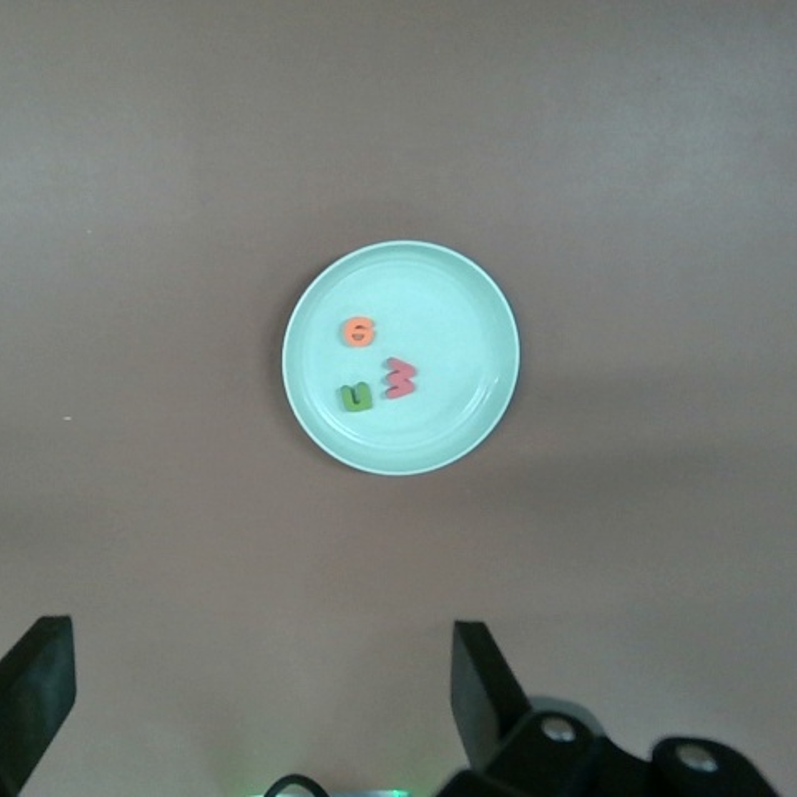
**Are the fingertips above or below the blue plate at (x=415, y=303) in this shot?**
The fingertips appear below the blue plate at (x=415, y=303) in the shot.

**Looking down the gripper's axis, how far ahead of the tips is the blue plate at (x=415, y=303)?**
The blue plate at (x=415, y=303) lies ahead of the gripper tips, along the gripper axis, by 39.5 centimeters.

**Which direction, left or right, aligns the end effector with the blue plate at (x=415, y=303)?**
From the hand's current position, the blue plate at (x=415, y=303) is to the right.

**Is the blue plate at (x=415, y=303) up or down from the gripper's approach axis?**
To aim directly at the blue plate at (x=415, y=303), the end effector must shift, in its own frame, up.

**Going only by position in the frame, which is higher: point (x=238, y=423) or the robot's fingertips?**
In the frame, point (x=238, y=423) appears higher than the robot's fingertips.

